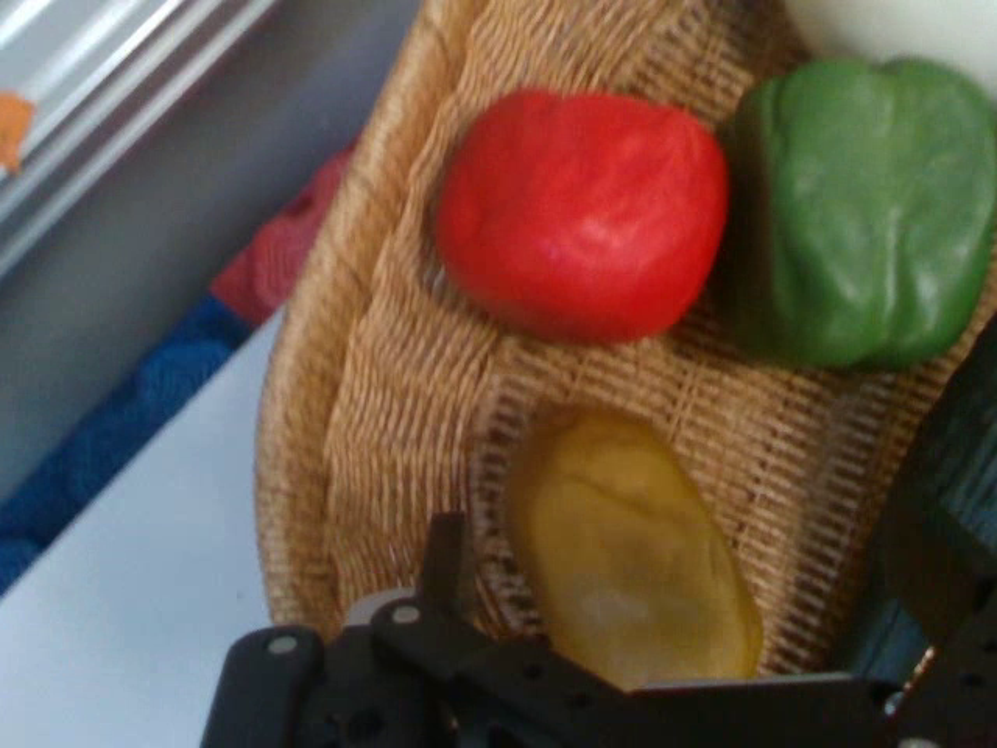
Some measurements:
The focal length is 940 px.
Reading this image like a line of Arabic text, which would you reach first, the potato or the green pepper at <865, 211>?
The green pepper
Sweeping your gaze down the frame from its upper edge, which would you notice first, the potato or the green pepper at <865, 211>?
The green pepper
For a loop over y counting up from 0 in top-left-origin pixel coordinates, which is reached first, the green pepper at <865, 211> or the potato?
The green pepper
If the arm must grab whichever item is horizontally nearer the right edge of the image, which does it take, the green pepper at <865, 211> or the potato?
The green pepper
